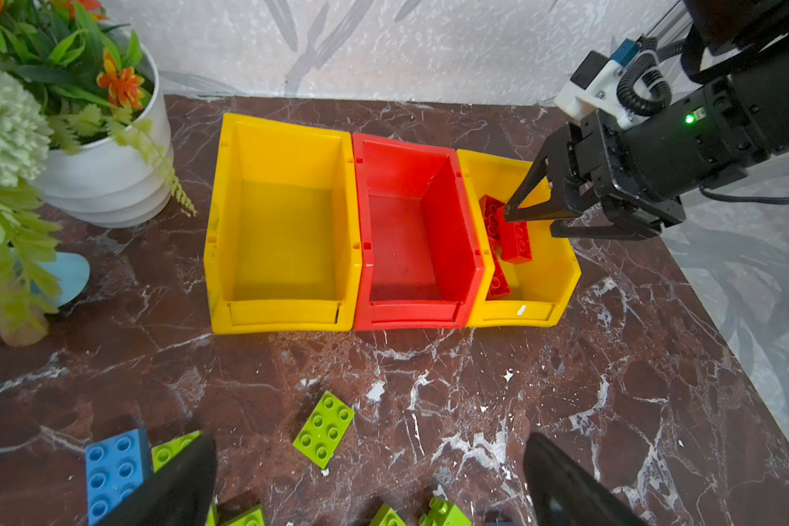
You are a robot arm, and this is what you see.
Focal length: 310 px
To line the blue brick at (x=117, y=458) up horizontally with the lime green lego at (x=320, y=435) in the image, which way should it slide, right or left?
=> Right.
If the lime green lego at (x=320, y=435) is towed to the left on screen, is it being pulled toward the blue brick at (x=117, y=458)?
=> Yes.
